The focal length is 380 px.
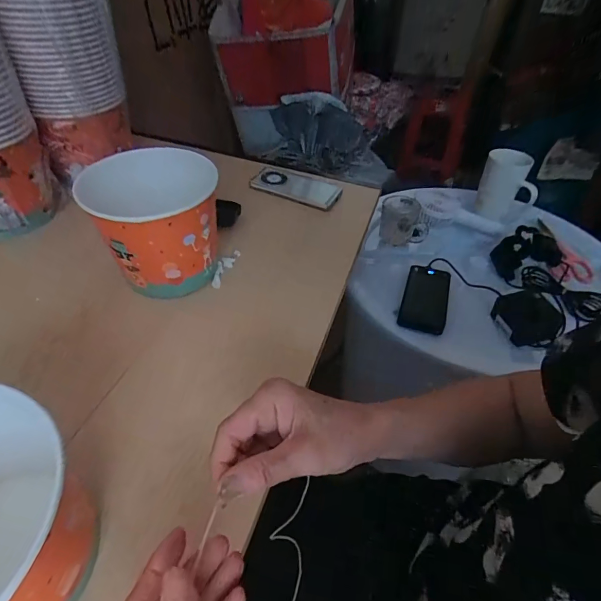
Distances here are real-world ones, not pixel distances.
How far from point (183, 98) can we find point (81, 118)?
0.830 m

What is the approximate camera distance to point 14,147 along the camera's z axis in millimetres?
498

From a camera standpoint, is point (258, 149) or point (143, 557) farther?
point (258, 149)

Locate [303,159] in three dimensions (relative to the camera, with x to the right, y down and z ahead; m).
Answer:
(0.009, -0.461, 1.230)

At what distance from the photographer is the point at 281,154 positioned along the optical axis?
130.4 centimetres

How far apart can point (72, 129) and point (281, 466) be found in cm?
59.9

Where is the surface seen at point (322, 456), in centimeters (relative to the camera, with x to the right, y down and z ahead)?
(1.5, 10.7, 25.8)

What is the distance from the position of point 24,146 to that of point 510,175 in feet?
2.874

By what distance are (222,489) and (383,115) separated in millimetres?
1533

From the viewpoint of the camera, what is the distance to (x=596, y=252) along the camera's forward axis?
78.4 centimetres

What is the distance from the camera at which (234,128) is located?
1.309m

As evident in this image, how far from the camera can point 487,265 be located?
0.771 meters

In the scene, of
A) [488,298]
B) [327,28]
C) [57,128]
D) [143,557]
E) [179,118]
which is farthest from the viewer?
[179,118]

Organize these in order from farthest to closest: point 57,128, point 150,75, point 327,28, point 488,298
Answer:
point 150,75, point 327,28, point 488,298, point 57,128

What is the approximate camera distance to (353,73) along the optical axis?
1.392 m

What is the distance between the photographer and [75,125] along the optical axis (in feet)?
1.877

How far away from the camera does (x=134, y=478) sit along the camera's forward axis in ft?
1.168

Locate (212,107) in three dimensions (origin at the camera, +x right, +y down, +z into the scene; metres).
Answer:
(-0.301, -0.656, 1.278)

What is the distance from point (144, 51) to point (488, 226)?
3.510ft

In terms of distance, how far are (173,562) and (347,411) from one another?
0.489ft

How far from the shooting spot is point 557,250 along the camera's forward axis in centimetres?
79.6

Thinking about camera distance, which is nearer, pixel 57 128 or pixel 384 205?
pixel 57 128

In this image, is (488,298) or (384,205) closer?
(488,298)
